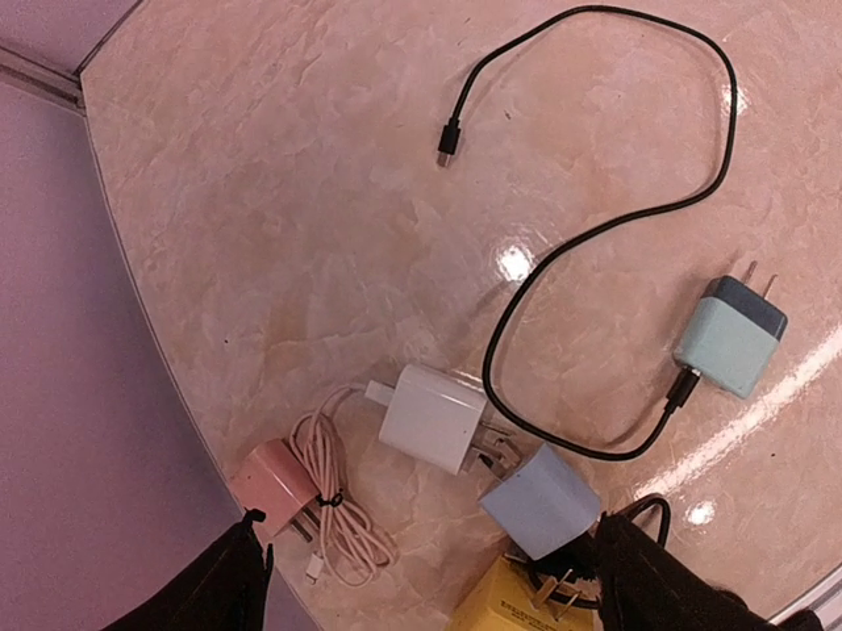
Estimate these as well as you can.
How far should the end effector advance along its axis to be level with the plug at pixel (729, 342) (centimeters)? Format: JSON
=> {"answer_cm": 8.8}
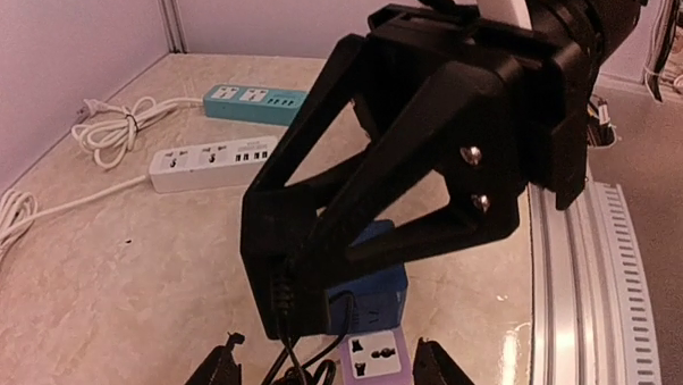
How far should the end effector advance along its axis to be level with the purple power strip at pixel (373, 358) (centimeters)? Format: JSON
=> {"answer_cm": 11.0}
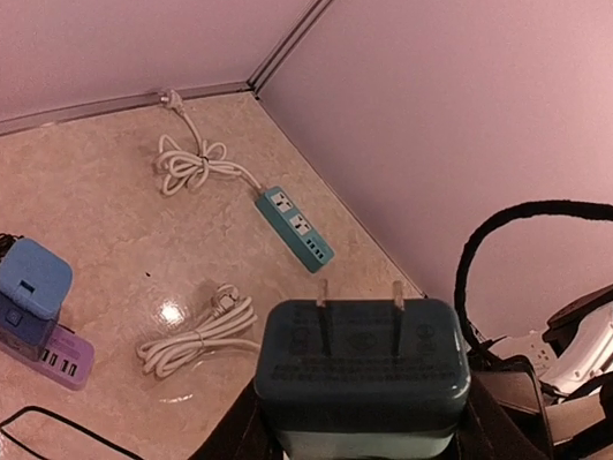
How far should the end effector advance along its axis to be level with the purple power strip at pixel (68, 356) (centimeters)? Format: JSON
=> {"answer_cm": 13.6}
